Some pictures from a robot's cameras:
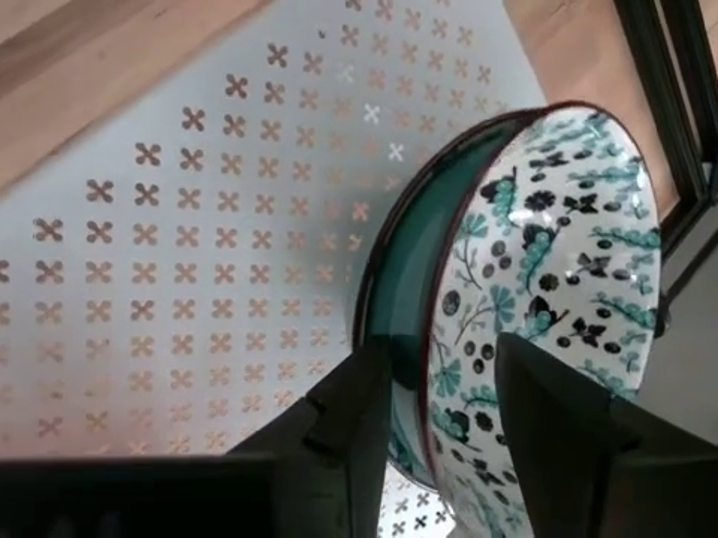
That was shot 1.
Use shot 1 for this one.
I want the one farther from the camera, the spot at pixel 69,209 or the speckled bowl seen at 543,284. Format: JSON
{"value": "speckled bowl seen at 543,284"}

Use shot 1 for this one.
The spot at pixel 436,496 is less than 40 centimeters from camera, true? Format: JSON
{"value": true}

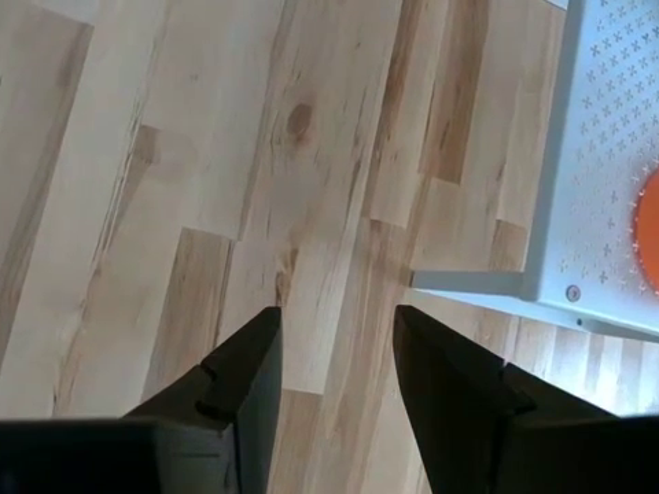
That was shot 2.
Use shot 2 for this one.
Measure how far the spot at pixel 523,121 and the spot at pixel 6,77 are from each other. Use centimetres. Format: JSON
{"value_cm": 42.1}

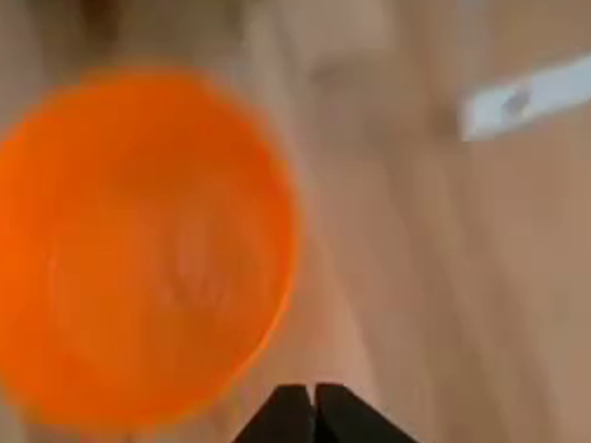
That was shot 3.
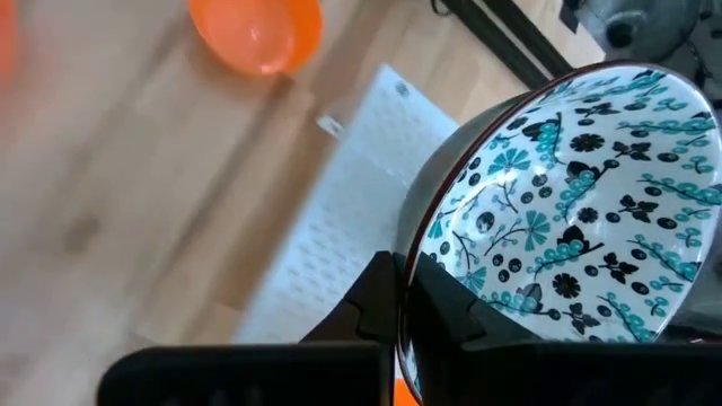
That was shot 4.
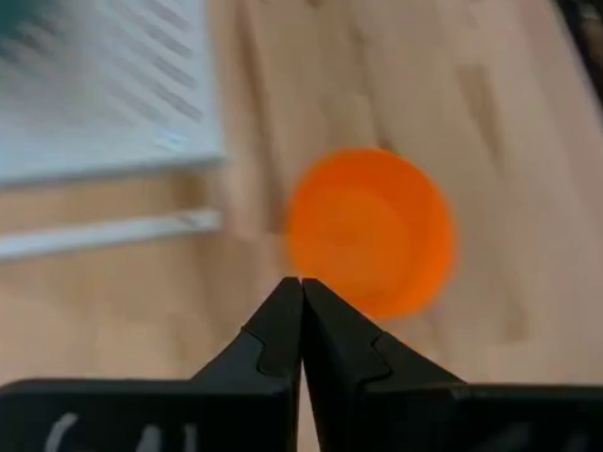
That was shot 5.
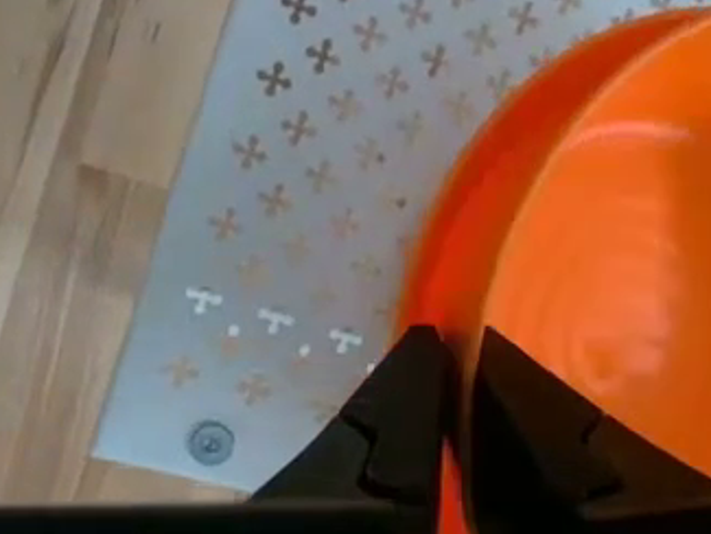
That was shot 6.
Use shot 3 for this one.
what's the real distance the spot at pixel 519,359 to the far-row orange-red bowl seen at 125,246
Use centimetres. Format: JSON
{"value_cm": 14.6}

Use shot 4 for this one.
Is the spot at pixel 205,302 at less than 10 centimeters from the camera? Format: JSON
{"value": false}

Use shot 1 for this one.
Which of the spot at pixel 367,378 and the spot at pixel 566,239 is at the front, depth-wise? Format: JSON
{"value": "spot at pixel 367,378"}

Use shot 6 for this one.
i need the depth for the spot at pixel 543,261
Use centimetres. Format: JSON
{"value_cm": 13.8}

